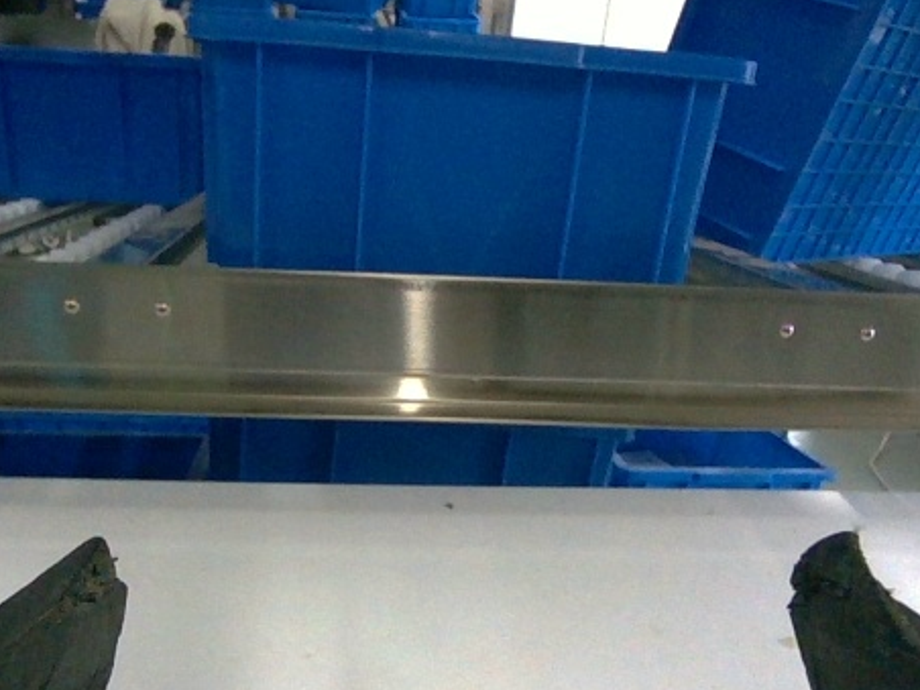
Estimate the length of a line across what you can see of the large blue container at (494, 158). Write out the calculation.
Physical span: about 31.7 cm
Edges: (208, 139), (702, 173)
Apparent span = sqrt((702 - 208)^2 + (173 - 139)^2) = 495 px
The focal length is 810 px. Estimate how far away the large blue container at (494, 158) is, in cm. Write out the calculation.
Distance from the camera = focal length * physical span / apparent span = 810 * 31.7 / 495 = 51.9 cm
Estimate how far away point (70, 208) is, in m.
0.987
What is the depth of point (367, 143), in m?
0.506
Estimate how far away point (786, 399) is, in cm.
56.7
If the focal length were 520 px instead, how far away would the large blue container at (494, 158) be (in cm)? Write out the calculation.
Distance from the camera = focal length * physical span / apparent span = 520 * 31.7 / 495 = 33.3 cm
